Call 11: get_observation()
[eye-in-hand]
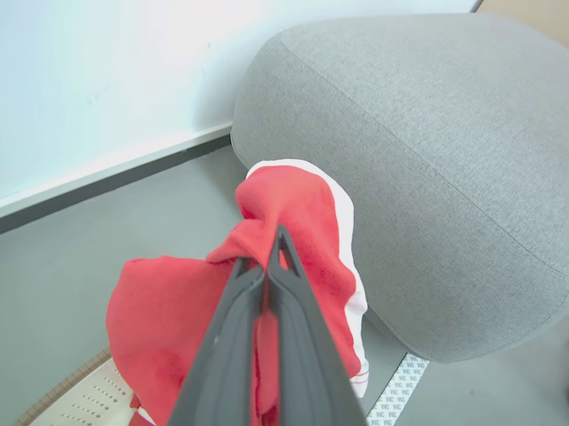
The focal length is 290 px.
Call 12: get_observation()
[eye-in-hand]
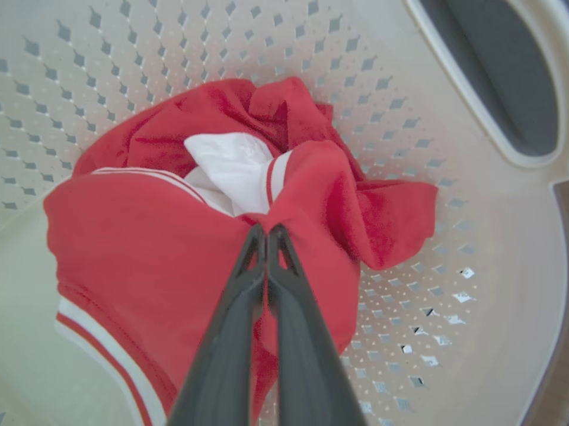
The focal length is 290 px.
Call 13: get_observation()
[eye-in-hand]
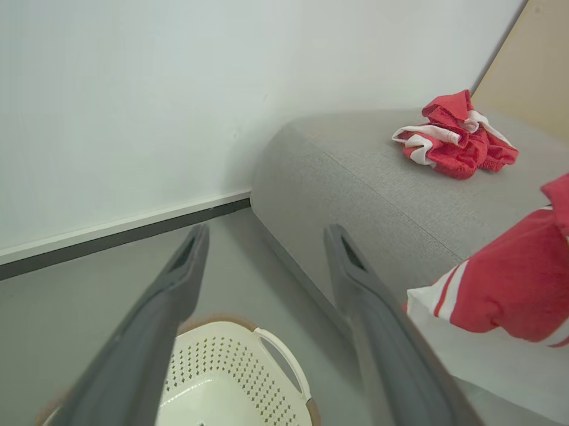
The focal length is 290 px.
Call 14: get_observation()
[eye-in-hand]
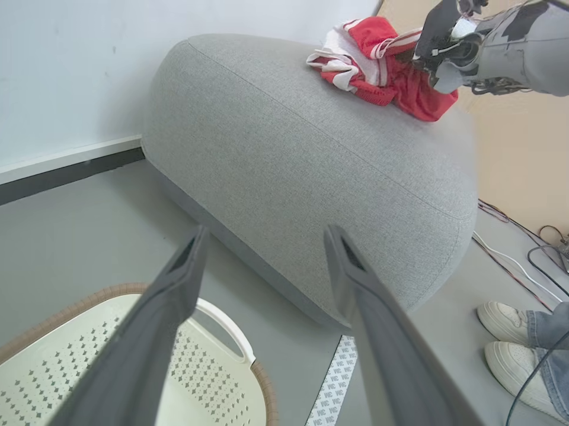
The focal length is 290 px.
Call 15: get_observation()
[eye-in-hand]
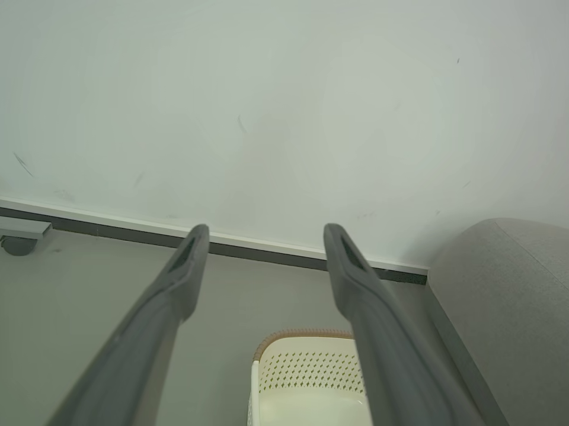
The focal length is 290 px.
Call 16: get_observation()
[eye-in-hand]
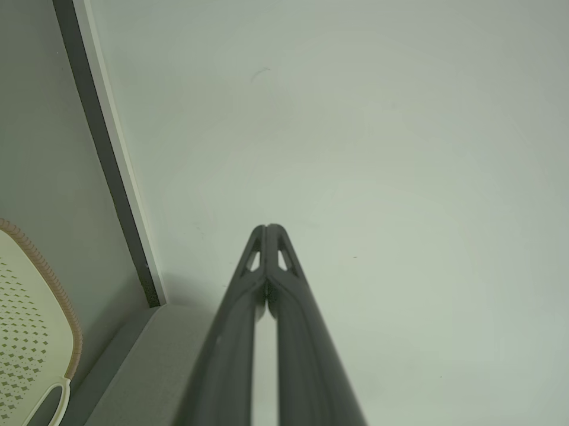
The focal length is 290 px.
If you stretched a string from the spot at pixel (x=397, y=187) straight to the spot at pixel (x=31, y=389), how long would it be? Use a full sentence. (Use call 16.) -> The distance from the spot at pixel (x=397, y=187) to the spot at pixel (x=31, y=389) is 25.2 inches.
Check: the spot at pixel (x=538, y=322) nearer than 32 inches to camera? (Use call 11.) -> Yes
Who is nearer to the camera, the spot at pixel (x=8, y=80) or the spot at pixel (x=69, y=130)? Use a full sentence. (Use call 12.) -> Of the spot at pixel (x=8, y=80) and the spot at pixel (x=69, y=130), the shallower in depth is the spot at pixel (x=8, y=80).
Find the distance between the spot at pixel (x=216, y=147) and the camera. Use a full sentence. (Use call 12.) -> The spot at pixel (x=216, y=147) has a depth from the camera of 6.1 inches.
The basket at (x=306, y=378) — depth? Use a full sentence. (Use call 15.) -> Along the camera's viewing axis, the basket at (x=306, y=378) is 20.7 inches out.
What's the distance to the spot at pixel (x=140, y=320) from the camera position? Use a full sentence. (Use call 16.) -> From the lens, the spot at pixel (x=140, y=320) is about 24.6 inches away.
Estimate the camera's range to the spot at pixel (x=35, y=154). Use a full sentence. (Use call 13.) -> The depth of the spot at pixel (x=35, y=154) is 16.3 inches.
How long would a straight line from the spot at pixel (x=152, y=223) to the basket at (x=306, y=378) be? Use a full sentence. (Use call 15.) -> The actual distance between the spot at pixel (x=152, y=223) and the basket at (x=306, y=378) is close to 19.7 inches.
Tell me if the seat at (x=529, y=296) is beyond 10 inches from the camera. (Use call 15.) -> Yes
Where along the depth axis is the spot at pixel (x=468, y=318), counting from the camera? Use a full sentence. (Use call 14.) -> The range from the camera to the spot at pixel (x=468, y=318) is 28.3 inches.
